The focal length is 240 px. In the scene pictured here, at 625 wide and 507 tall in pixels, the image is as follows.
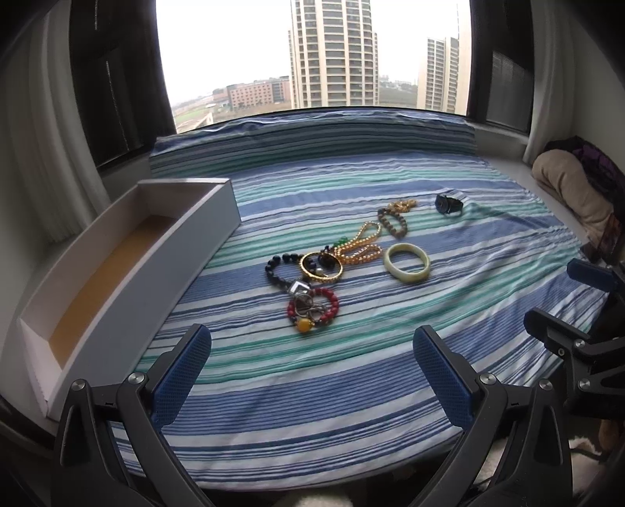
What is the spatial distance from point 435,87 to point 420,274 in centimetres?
95.4

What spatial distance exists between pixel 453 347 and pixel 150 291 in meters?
0.42

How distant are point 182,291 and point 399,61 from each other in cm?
106.3

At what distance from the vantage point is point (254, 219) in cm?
48.8

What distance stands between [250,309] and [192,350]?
24.6cm

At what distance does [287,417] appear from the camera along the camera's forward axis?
0.727ft

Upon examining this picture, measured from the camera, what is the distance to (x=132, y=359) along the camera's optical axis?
0.25 m

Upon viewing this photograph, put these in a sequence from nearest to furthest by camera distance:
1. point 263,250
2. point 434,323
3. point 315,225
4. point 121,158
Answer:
point 434,323
point 263,250
point 315,225
point 121,158

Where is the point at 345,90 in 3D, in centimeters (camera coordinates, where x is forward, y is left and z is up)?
(74.1, -13.2, 63.5)

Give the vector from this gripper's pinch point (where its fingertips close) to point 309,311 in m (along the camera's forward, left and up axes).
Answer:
(0.186, 0.000, -0.036)

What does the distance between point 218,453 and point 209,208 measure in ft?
1.19

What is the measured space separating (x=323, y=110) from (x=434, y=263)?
2.118ft

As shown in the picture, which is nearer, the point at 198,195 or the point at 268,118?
the point at 198,195

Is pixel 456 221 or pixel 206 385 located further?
pixel 456 221

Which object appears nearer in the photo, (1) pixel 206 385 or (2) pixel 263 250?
(1) pixel 206 385

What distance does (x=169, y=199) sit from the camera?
48.0 cm

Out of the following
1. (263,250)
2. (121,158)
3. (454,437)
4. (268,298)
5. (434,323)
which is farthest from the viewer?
(121,158)

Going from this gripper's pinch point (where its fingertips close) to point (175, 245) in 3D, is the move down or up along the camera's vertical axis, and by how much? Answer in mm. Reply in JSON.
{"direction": "up", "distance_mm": 54}

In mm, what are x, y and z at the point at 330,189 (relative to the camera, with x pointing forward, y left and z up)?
(556, -47, 164)

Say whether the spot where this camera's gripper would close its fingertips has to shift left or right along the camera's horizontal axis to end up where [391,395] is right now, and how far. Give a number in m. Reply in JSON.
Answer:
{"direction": "right", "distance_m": 0.092}

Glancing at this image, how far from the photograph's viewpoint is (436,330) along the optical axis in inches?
11.23

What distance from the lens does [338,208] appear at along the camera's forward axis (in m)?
0.49

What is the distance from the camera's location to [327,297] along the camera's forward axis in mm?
336

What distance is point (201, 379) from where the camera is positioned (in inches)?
9.99

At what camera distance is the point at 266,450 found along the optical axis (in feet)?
0.63

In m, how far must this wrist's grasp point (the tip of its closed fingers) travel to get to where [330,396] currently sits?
0.16

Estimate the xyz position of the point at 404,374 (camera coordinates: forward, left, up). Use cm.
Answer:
(24.7, -11.2, -13.8)
